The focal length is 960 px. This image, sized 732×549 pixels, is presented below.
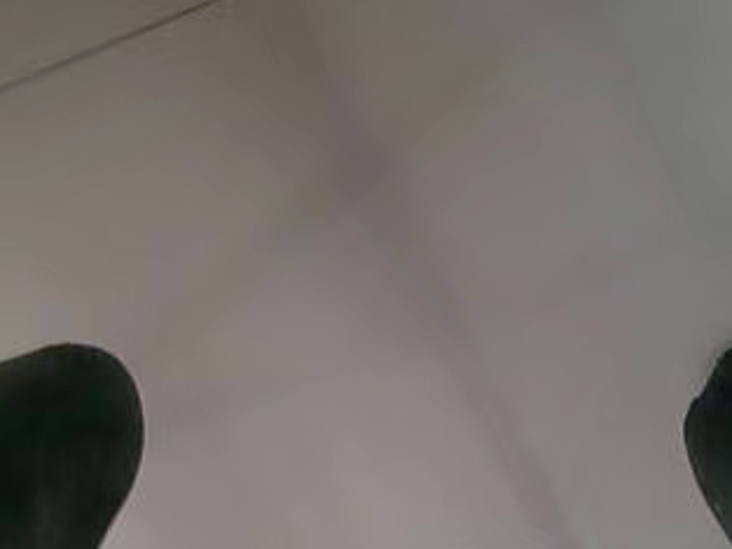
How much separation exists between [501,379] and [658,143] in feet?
0.86

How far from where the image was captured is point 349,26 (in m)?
0.85

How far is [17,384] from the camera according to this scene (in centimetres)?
8.5

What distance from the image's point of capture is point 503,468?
65.4cm

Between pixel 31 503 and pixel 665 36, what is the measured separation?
852 mm

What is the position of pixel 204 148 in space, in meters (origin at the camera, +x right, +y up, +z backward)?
(-0.137, 0.106, -0.807)

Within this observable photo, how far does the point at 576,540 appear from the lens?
62.7 centimetres

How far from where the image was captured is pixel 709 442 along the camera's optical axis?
10.0 cm

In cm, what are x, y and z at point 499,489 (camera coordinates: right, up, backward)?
(9.2, -14.9, -64.5)

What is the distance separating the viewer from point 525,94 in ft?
2.71

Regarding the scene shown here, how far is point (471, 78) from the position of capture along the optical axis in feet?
2.73

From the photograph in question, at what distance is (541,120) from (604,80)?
68 mm

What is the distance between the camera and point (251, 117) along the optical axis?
81.8 cm

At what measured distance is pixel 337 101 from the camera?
0.83 metres

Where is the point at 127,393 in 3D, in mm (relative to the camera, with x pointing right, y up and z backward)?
(-26, -13, -102)
